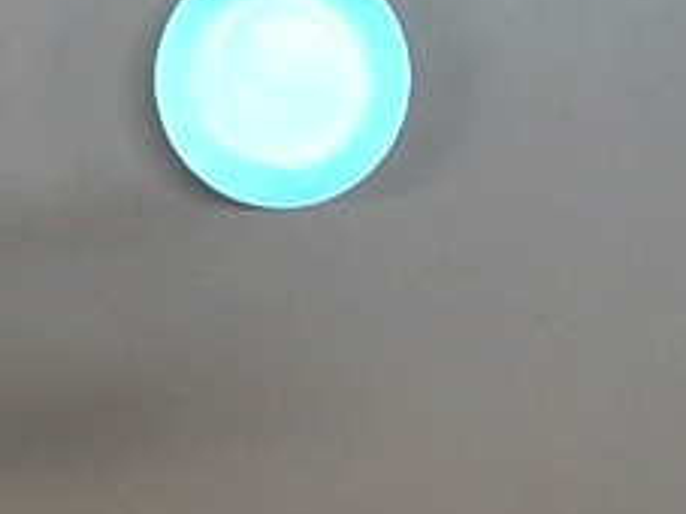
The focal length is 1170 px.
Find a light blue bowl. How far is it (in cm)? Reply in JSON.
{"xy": [282, 77], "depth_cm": 58.3}
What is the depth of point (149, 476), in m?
0.638
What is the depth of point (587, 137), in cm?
59.2
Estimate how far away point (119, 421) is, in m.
0.632
